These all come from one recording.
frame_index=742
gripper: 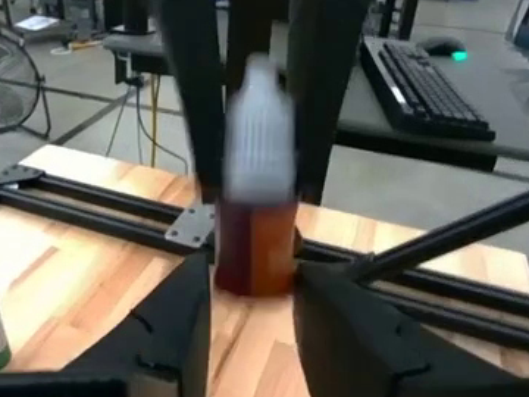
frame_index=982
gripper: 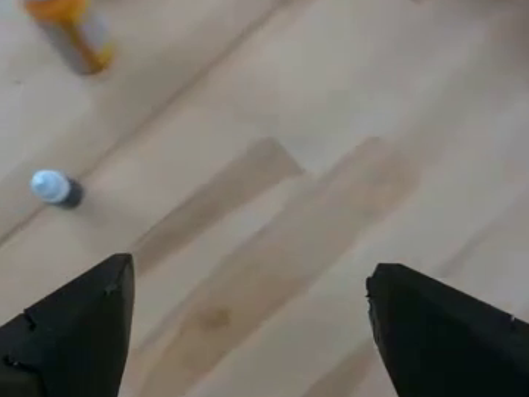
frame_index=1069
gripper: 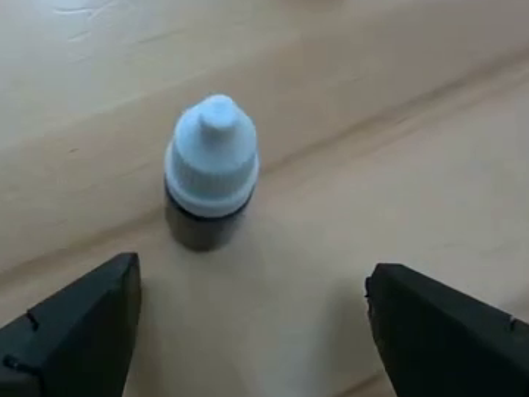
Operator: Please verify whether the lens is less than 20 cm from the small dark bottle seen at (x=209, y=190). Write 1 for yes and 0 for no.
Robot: 1
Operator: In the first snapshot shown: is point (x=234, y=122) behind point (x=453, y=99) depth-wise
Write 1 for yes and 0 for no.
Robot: 0
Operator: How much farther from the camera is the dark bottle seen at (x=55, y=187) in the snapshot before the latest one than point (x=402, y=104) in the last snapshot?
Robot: 11.7 cm
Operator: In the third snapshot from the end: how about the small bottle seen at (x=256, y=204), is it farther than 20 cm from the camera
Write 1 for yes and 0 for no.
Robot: 0
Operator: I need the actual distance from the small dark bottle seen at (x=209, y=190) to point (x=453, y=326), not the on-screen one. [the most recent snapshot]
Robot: 4.5 cm
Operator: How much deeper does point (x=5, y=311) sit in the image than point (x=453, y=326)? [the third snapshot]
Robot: 2.1 cm
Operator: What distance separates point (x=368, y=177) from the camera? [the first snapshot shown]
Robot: 255.7 cm
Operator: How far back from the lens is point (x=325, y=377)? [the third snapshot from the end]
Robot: 8.5 cm
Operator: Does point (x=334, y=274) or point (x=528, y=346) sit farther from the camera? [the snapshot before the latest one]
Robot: Point (x=334, y=274)
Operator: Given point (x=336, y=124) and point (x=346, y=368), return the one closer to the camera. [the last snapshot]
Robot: Point (x=346, y=368)
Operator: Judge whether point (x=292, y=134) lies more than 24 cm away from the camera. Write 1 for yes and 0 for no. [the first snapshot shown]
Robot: 0
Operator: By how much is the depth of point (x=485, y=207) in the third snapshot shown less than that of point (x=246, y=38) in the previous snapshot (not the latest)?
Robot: 18.1 cm
